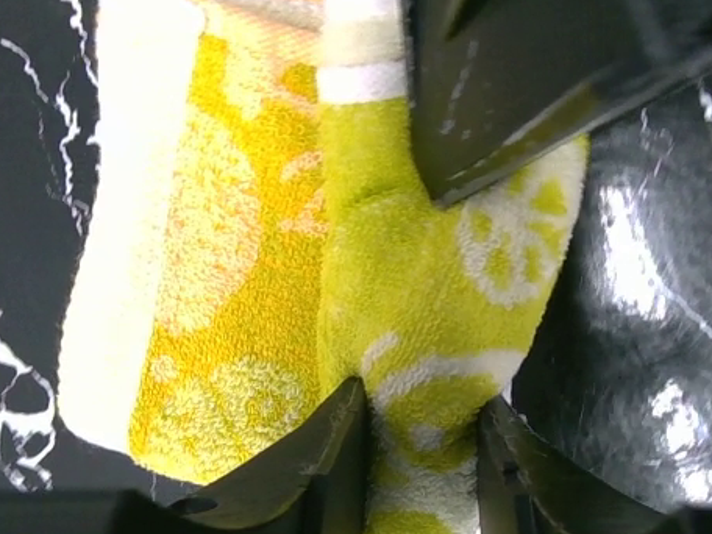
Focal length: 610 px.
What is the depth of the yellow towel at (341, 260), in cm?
13.6
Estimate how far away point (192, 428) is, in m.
0.15
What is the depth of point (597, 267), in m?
0.15
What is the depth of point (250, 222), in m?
0.14
